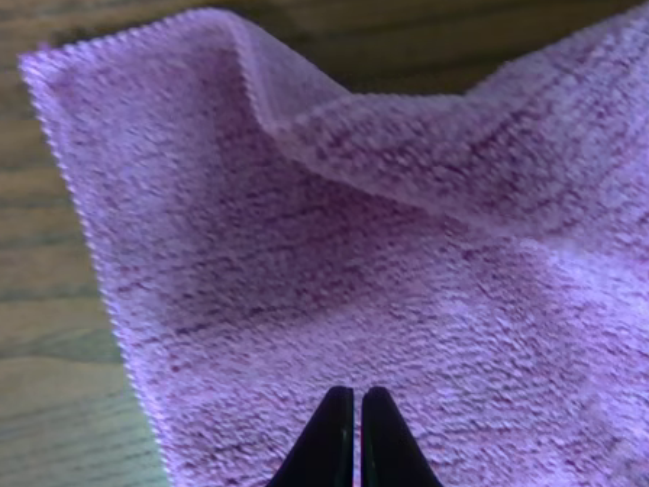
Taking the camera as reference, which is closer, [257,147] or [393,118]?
[393,118]

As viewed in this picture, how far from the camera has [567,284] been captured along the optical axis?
4.37 inches

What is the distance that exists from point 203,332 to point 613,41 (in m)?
0.116

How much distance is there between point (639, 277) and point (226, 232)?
0.103 meters

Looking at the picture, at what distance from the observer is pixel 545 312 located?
4.47 inches

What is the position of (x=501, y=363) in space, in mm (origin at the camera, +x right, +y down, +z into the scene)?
(45, 31, 117)

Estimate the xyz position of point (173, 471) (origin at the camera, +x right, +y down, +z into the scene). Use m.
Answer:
(-0.041, 0.062, 0.131)

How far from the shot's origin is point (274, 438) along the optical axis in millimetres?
128

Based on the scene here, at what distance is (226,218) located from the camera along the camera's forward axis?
0.389ft

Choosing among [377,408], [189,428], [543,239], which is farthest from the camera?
[189,428]

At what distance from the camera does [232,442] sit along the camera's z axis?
5.05 inches

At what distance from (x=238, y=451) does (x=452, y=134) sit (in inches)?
3.89

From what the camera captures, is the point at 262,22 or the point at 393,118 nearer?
the point at 393,118

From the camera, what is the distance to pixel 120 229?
0.122 meters

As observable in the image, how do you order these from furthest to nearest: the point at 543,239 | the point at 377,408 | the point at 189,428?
the point at 189,428
the point at 543,239
the point at 377,408

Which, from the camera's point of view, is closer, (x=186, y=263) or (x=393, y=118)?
(x=393, y=118)

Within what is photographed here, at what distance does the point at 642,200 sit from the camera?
0.104 metres

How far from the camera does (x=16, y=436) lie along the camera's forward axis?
13.0 cm

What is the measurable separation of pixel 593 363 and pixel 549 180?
0.170 ft

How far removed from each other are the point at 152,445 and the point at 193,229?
6.1 cm

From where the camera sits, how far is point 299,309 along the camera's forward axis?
0.121 m

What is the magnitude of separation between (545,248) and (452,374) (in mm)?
39

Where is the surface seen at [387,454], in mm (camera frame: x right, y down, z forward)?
(9, 29, 65)
